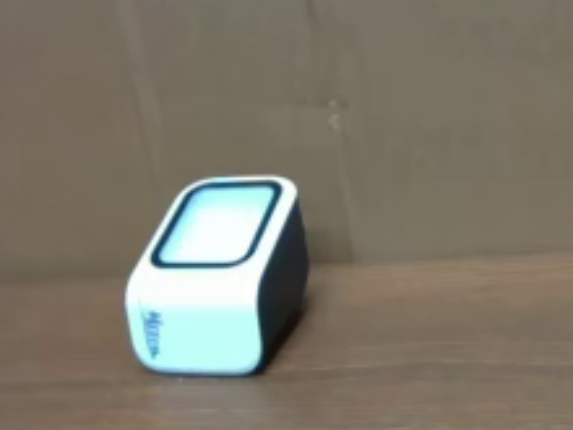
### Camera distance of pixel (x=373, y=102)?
62 centimeters, roughly.

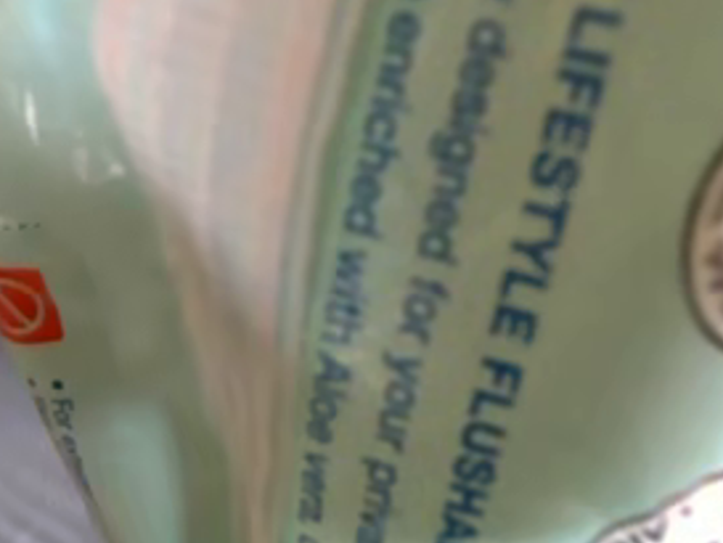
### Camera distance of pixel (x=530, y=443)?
6 centimeters, roughly.

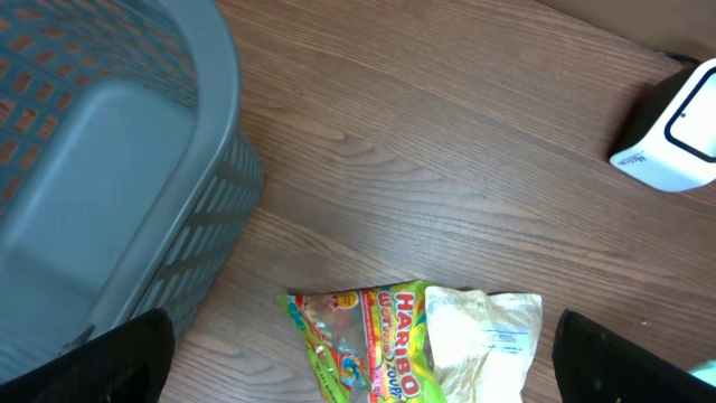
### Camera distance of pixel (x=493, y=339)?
38 centimeters, roughly.

